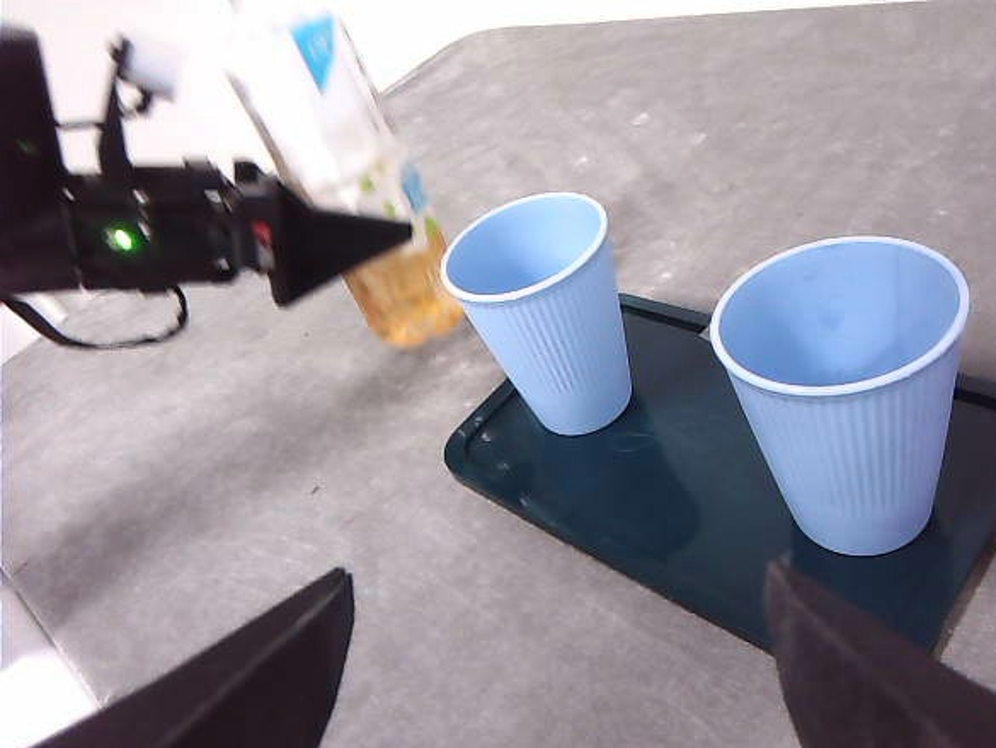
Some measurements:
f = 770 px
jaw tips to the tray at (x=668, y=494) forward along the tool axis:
8.6 in
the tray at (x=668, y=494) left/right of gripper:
right
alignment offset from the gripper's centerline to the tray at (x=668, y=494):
right by 2.0 in, then down by 3.9 in
